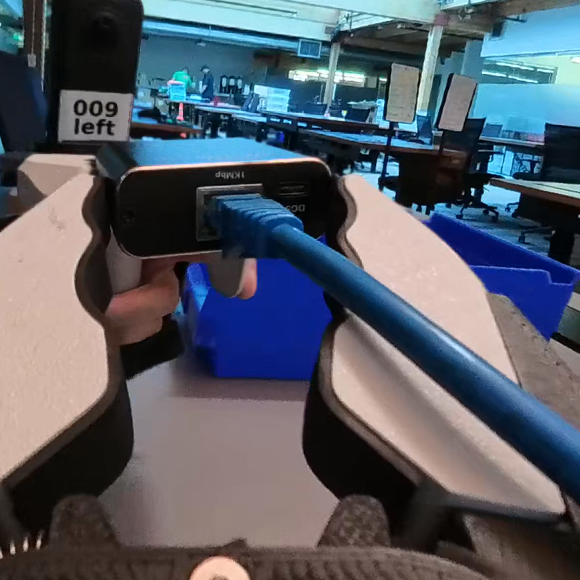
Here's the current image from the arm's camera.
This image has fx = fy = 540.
If I'm looking through this camera, how far away is the spot at pixel <389, 349>?
(1) 1.1 inches (2) 3.4 inches (3) 1.9 inches
-> (2)
2.4 inches — is the spot at pixel <469, 319> closer than that to the camera?
(1) Yes (2) No
-> (2)
what is distance of the spot at pixel <566, 153> to the camera
(1) 341.4 inches (2) 93.5 inches (3) 652.5 inches (4) 178.7 inches
-> (4)
What's the depth of the spot at pixel <369, 333> in this frame?
(1) 2.2 inches (2) 3.4 inches (3) 1.4 inches
-> (2)
